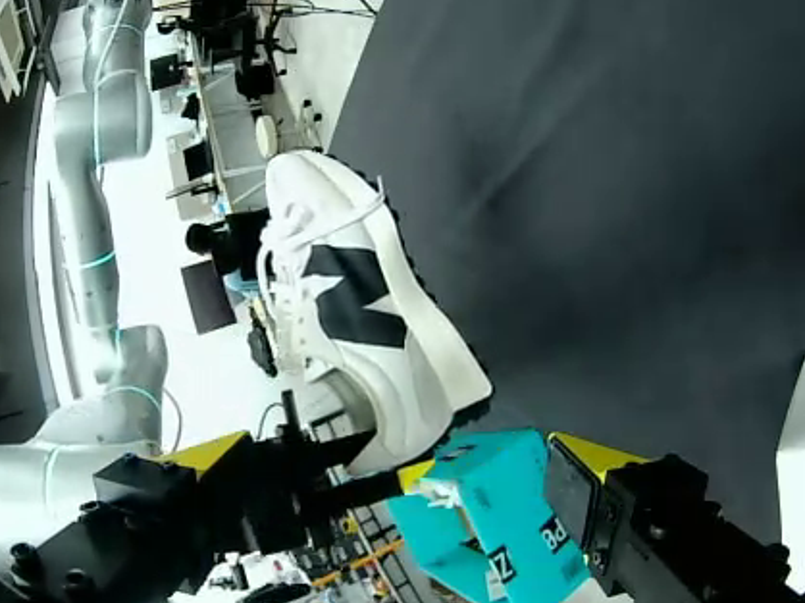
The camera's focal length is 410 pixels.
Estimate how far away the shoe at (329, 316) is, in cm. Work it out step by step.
Actual span: about 12.1 cm
Endpoints: (278, 346), (412, 269)
Apparent span = sqrt((412 - 278)^2 + (346 - 269)^2) = 155 px
Depth = focal length * actual span / apparent span = 410 * 12.1 / 155 = 32.0 cm
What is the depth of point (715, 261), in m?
0.269
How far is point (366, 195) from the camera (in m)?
0.311
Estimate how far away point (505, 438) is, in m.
0.574
